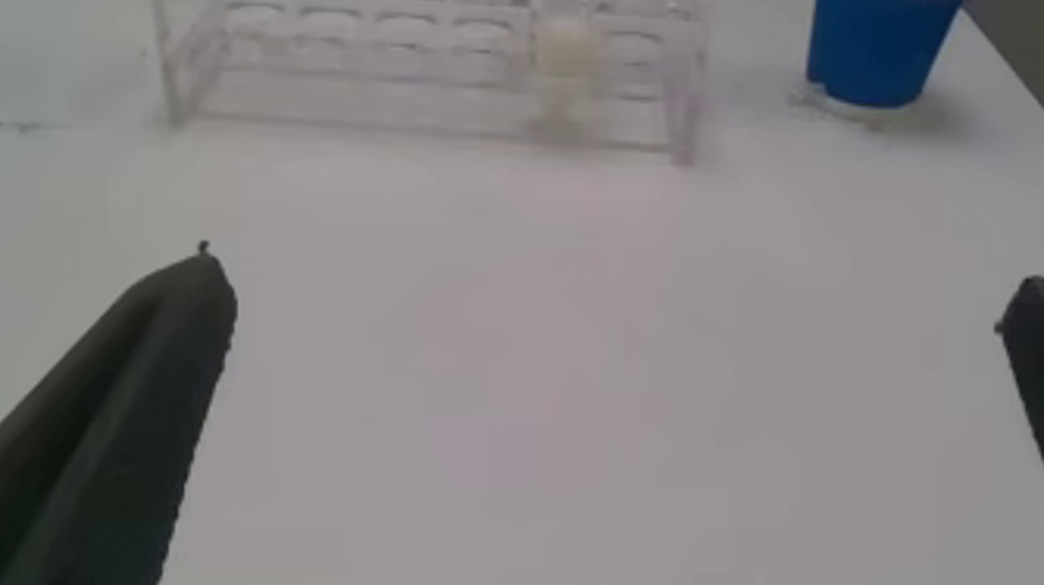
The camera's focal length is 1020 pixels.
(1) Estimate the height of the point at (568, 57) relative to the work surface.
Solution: 4.3 cm
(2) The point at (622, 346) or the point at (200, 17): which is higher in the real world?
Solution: the point at (200, 17)
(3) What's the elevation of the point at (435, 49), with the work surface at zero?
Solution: 3.2 cm
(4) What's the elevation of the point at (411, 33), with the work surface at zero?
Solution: 3.8 cm
